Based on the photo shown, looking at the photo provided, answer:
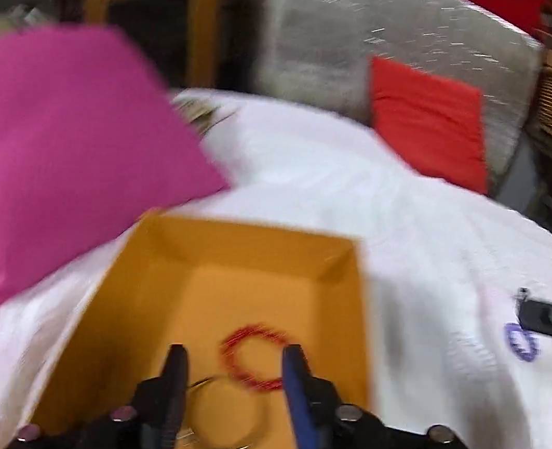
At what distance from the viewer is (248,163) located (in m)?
0.582

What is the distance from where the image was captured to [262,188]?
1.681 feet

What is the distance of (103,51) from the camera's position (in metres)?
0.362

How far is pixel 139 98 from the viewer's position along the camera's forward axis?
38.2 cm

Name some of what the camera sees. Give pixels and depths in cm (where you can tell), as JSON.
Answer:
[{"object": "red beaded bangle", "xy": [256, 357]}, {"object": "purple bracelet", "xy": [522, 342]}, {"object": "open orange box", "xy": [150, 311], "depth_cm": 25.6}, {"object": "pink cushion", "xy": [51, 149], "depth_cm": 26.2}, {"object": "red cushion", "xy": [425, 123], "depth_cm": 83.3}, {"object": "thin silver hoop", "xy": [228, 420]}]

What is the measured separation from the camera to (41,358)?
0.199 m

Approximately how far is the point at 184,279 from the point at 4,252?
18.8 centimetres

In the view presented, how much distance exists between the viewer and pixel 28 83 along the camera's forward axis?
25.4 centimetres

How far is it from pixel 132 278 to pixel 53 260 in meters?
0.105

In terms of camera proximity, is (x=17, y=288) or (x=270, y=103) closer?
(x=17, y=288)

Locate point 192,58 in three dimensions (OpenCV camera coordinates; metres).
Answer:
(-0.209, -0.465, 0.775)

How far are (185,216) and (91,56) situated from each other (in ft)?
0.937

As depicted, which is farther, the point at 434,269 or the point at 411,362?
the point at 434,269

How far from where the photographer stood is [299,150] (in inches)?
23.25

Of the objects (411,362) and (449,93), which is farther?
(449,93)

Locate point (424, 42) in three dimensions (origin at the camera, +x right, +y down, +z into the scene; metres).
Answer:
(0.498, -0.606, 0.838)

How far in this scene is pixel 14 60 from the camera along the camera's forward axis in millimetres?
248

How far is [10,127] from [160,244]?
21.0 centimetres
